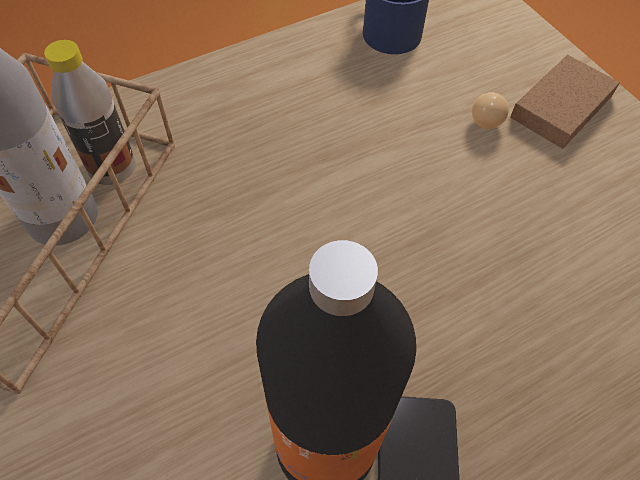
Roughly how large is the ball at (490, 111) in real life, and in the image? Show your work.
Actual span ~ 4.2 cm
Edge pixels: (490, 92), (490, 128)
Span in the image = 128 - 92 = 36 px
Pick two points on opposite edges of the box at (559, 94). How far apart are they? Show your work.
Actual span ~ 8.0 cm
Edge pixels: (542, 78), (588, 121)
Span in the image = sqrt((588 - 542)**2 + (121 - 78)**2) = 63 px
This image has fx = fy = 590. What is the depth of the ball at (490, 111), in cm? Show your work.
Distance = focal length * actual span / span in the image = 590 * 4.2 / 36 = 68.8 cm
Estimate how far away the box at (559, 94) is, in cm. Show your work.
Distance = focal length * actual span / span in the image = 590 * 8.0 / 63 = 74.9 cm
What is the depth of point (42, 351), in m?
0.556
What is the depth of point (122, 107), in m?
0.668
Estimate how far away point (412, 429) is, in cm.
52.2
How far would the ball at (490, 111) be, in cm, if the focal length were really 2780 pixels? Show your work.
Distance = focal length * actual span / span in the image = 2780 * 4.2 / 36 = 324.3 cm
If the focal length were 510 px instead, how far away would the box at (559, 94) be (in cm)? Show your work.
Distance = focal length * actual span / span in the image = 510 * 8.0 / 63 = 64.8 cm
